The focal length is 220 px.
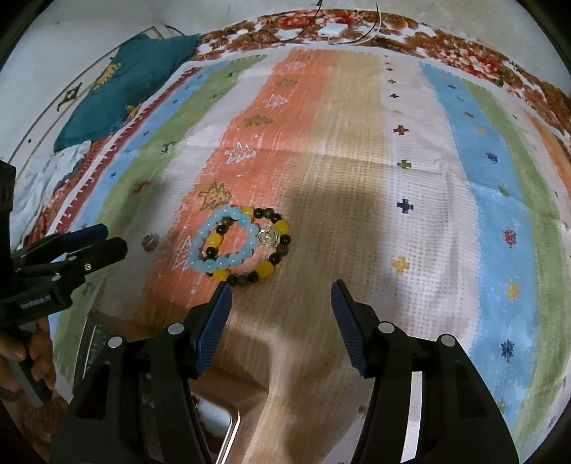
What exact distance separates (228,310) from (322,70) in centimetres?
43.2

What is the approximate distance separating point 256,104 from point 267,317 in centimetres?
30.9

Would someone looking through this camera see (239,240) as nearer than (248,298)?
No

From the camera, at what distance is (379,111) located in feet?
0.82

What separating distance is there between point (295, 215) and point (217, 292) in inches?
4.49

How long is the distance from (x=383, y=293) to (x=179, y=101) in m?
0.52

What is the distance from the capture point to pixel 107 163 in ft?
1.12

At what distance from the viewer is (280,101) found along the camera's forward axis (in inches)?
11.77

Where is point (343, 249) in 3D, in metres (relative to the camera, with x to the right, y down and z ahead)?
(0.048, 0.013, 0.175)

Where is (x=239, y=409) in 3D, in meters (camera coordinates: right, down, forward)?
(-0.024, 0.092, 0.086)

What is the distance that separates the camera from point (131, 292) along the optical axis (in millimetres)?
188

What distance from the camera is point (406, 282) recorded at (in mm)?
151

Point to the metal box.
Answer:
(228, 427)

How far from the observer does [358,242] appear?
0.18 m

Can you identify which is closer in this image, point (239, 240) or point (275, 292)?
point (275, 292)

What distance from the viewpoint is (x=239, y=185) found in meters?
0.23

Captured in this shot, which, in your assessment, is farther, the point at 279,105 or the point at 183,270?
the point at 279,105

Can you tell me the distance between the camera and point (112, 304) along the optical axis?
0.601 feet
